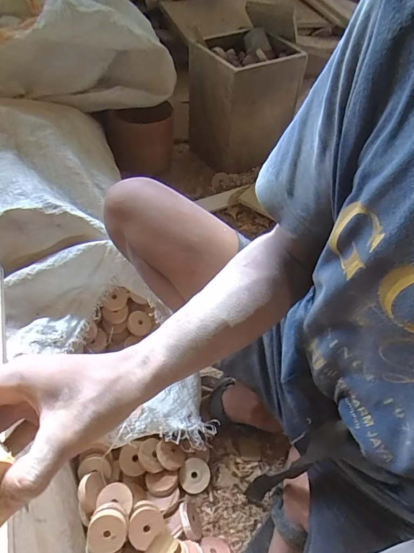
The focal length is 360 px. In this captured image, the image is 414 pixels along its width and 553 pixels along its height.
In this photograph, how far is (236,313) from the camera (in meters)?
0.33

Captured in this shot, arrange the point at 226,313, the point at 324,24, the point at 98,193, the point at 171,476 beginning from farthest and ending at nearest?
the point at 324,24 > the point at 98,193 > the point at 171,476 > the point at 226,313

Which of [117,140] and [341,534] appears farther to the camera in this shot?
[117,140]

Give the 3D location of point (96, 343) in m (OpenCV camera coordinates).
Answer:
(-0.217, 0.132, 0.713)

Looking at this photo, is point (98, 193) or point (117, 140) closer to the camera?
point (98, 193)

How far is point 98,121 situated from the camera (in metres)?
0.91

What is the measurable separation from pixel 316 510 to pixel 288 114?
0.96m

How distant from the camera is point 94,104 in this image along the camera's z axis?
890mm

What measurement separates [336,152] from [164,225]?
0.29m

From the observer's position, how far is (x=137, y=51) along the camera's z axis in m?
0.82

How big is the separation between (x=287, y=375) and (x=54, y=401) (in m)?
0.29

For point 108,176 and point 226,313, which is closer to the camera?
point 226,313

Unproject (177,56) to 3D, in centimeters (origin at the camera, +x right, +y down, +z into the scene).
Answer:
(-10.8, -80.5, 133.0)

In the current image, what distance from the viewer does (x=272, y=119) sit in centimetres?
100.5

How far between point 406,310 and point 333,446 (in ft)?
0.68

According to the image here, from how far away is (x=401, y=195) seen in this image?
0.21m

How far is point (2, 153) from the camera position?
0.73 metres

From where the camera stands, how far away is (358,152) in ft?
0.80

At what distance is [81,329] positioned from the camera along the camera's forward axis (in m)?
0.67

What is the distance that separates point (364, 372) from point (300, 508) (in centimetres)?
29.4

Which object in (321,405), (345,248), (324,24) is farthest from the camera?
(324,24)

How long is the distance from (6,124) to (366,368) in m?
0.80

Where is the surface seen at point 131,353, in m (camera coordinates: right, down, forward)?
(-0.057, 0.057, 0.272)
